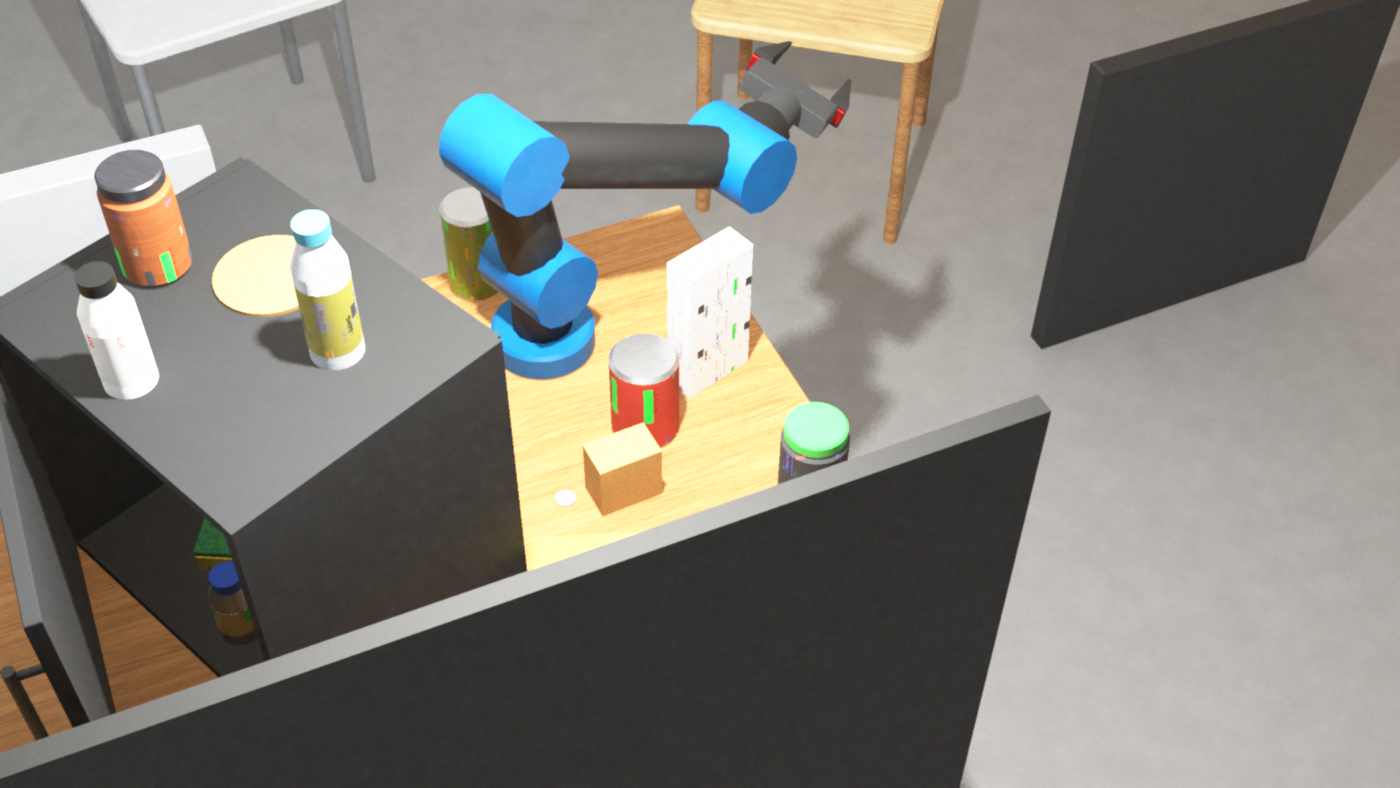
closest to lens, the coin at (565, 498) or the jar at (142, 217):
jar
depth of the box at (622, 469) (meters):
1.70
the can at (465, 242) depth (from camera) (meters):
1.88
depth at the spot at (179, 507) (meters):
1.73
